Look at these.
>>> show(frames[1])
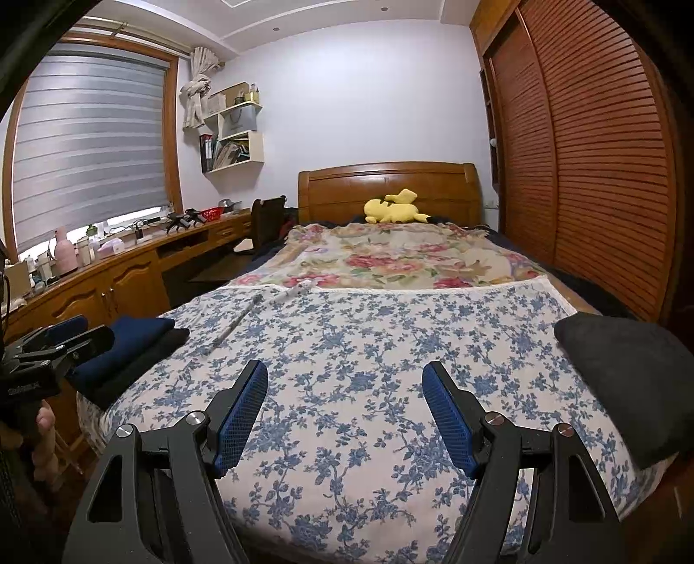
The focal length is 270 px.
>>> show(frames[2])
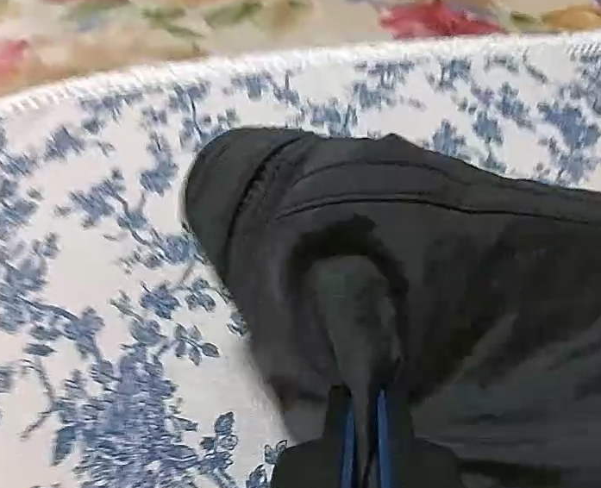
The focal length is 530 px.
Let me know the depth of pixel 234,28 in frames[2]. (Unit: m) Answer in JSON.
{"result_m": 0.47}
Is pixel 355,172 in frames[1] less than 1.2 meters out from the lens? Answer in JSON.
{"result": false}
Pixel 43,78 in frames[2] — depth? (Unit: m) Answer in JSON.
{"result_m": 0.40}
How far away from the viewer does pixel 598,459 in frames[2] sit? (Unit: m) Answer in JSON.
{"result_m": 0.15}
